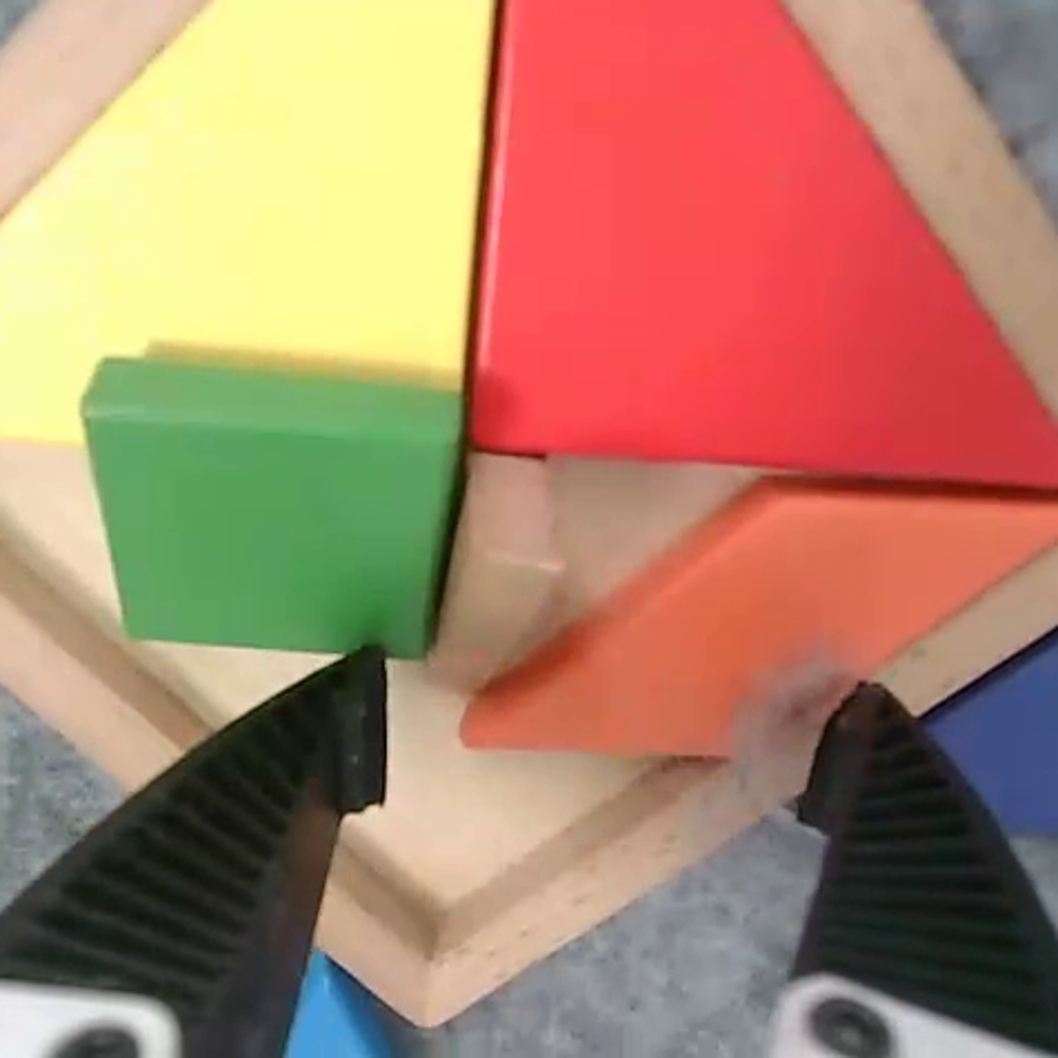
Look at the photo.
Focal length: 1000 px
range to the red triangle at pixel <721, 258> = 4.0 in
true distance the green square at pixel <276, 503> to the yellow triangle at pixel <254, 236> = 1.1 in
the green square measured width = 1.4 in
